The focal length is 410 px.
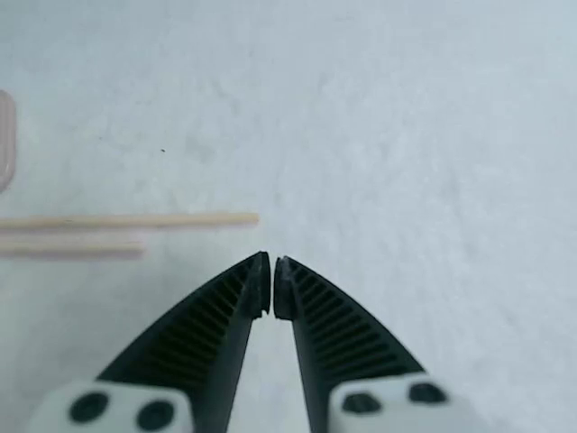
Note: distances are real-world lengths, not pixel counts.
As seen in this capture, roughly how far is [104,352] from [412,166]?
0.177 metres

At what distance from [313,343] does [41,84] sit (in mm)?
239

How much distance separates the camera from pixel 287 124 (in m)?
0.231

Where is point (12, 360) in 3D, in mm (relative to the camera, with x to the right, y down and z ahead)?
(-128, 64, 182)

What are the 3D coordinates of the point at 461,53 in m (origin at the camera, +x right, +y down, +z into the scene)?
(0.101, -0.100, 0.251)

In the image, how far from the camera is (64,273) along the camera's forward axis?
0.197 meters

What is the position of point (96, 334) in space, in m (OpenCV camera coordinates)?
(-0.092, 0.054, 0.187)

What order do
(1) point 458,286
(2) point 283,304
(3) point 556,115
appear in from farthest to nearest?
(3) point 556,115 → (1) point 458,286 → (2) point 283,304

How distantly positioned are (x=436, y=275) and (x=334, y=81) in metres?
0.126

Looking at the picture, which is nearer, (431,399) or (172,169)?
(431,399)

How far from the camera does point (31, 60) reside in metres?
0.249

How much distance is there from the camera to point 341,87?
0.791ft

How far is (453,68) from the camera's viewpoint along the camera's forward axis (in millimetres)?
247

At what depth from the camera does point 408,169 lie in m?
0.220

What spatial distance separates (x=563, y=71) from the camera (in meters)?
0.246

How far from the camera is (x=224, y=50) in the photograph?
0.827 ft

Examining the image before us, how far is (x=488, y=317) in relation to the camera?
0.624ft

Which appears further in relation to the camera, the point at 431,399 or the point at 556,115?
the point at 556,115

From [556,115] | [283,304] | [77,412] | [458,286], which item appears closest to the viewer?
[77,412]

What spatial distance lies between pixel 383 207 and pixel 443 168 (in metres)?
0.041

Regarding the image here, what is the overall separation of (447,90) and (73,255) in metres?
0.223

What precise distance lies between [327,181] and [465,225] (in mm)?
74
